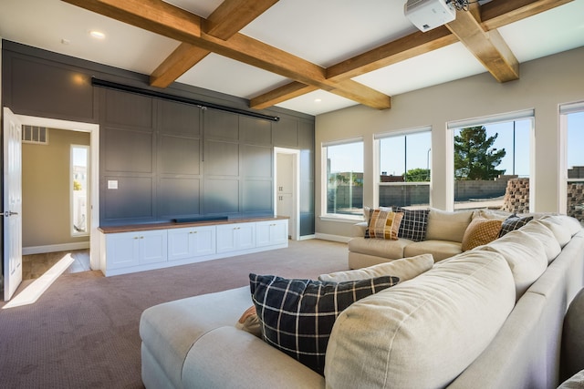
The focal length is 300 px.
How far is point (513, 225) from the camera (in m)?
3.004
